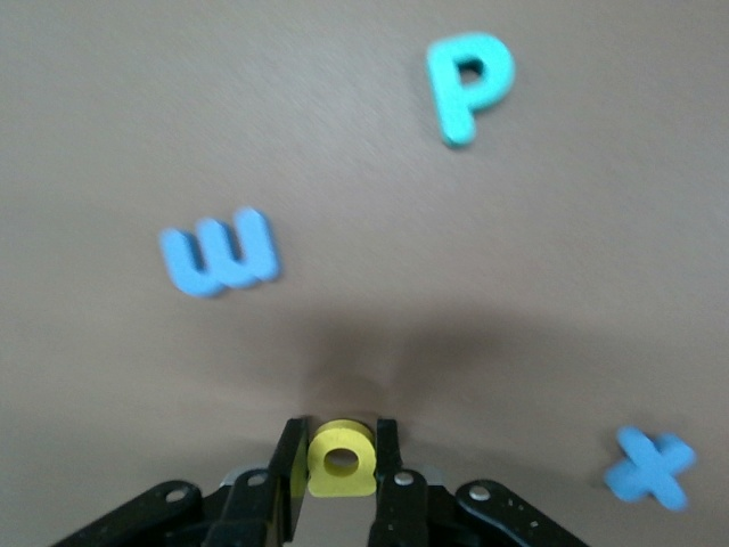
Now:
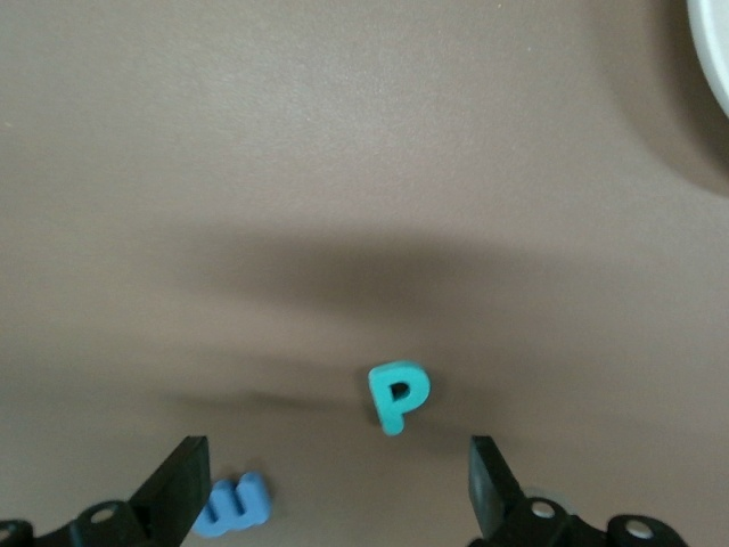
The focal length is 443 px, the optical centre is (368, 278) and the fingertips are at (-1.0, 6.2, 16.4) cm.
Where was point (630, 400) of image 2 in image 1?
out of view
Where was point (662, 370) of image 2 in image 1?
out of view
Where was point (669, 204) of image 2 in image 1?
out of view
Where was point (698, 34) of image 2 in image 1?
out of view
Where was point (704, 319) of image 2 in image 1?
out of view
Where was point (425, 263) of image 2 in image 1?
out of view
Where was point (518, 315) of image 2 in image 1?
out of view
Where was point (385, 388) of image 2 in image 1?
[449, 64]
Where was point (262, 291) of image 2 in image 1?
out of view
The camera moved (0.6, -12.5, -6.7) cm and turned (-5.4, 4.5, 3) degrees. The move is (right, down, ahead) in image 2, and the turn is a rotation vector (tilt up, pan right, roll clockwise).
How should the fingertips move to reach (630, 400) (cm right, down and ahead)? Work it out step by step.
Same point in image 1: out of view, so can't triangulate
Depth ≈ 20.8 cm
Right of the camera ≈ 12.5 cm
Down from the camera ≈ 5.8 cm
Offset = (right, down, depth) - fingertips = (12.5, 5.8, 20.8) - (-1.0, 6.2, 16.4) = (13.5, -0.4, 4.4) cm
Between the fingers? no
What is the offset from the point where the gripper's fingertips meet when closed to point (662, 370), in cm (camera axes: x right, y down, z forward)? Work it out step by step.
Same point in image 1: out of view, so can't triangulate
Depth ≈ 20.6 cm
Right of the camera ≈ 13.9 cm
Down from the camera ≈ 4.4 cm
Offset = (right, down, depth) - fingertips = (13.9, 4.4, 20.6) - (-1.0, 6.2, 16.4) = (14.9, -1.8, 4.2) cm
Between the fingers? no
